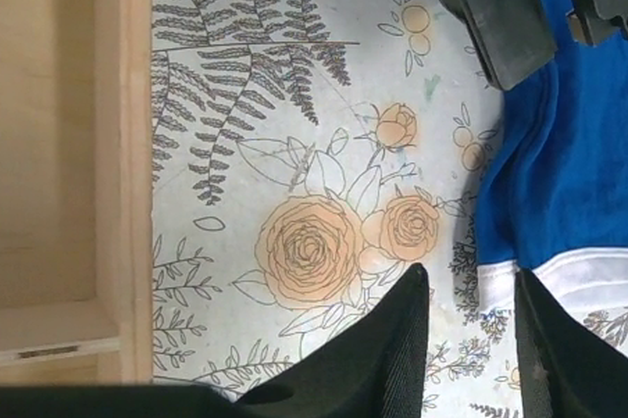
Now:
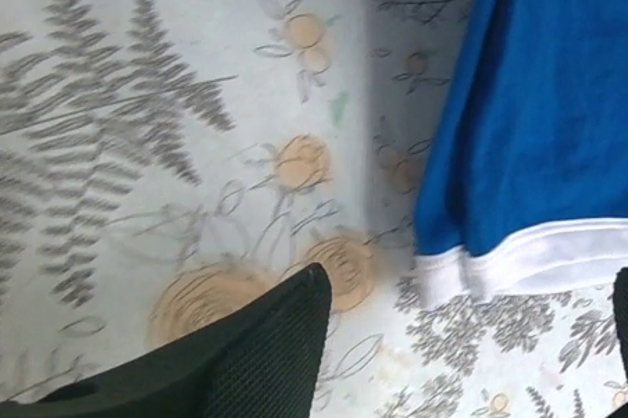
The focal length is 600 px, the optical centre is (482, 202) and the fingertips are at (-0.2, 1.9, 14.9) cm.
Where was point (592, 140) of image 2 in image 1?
[627, 182]
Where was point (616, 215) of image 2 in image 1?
out of view
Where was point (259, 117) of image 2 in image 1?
[370, 80]
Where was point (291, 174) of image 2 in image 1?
[387, 133]
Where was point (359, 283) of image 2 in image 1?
[424, 239]
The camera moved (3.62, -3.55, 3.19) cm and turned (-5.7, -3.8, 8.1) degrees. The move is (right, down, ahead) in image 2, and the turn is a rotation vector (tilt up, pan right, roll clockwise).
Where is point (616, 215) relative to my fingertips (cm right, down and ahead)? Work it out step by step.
Same point in image 1: out of view, so can't triangulate
Depth by eye ≈ 26.0 cm
Right of the camera = (x - centre x) · depth / focal length = (616 - 482) · 26.0 / 600 = 5.8 cm
Down from the camera = (y - centre y) · depth / focal length = (215 - 202) · 26.0 / 600 = 0.6 cm
Offset = (right, down, depth) - fingertips = (5.8, 0.6, 26.0) - (-0.2, 1.9, 14.9) = (6.0, -1.3, 11.1) cm
Would the fingertips close on that exact spot? no
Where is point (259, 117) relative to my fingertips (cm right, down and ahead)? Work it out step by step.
Same point in image 1: (370, 80)
Lens distortion: small
Without the rotation = (370, 80) rotated by (5.7, 3.8, -8.1) degrees = (388, 33)
Shift in x = 388 - 259 = 129 px
Pixels from centre = 388 - 482 = -94 px
Depth = (focal length · move right - pixels from centre · move ahead) / shift = (600 · 3.62 - (-94) · 3.19) / 129 = (2172 - (-299.86)) / 129 = 2471.86 / 129 = 19.2 cm
Right of the camera = (x - centre x) · depth / focal length = (259 - 482) · 19.2 / 600 = -7.1 cm
Down from the camera = (y - centre y) · depth / focal length = (117 - 202) · 19.2 / 600 = -2.7 cm
Offset = (right, down, depth) - fingertips = (-7.1, -2.7, 19.2) - (-0.2, 1.9, 14.9) = (-6.9, -4.6, 4.3) cm
Would the fingertips close on that exact spot? no
